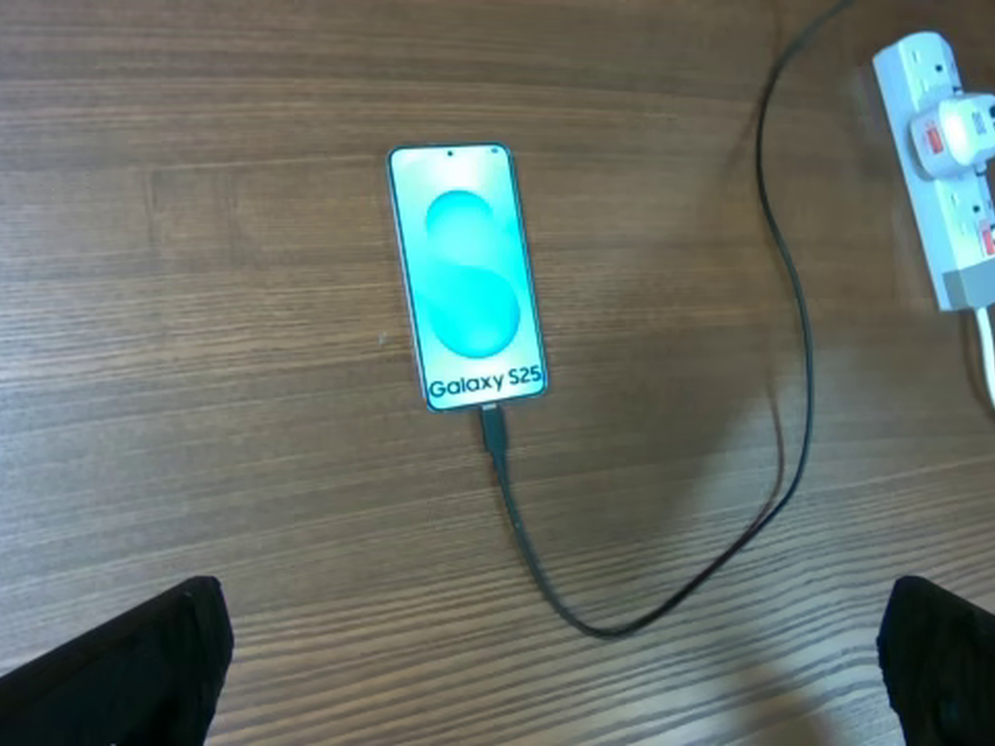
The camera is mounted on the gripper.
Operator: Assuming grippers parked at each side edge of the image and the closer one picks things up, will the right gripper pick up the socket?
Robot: yes
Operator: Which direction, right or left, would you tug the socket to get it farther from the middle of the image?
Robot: right
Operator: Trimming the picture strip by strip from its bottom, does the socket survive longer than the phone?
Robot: yes
